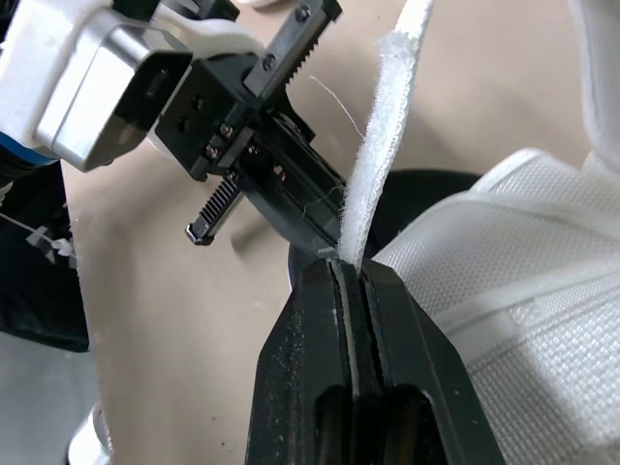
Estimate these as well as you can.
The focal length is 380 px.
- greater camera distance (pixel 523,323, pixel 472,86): pixel 472,86
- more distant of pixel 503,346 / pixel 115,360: pixel 115,360
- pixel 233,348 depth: 17.3 centimeters
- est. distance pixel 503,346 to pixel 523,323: 0.7 centimeters
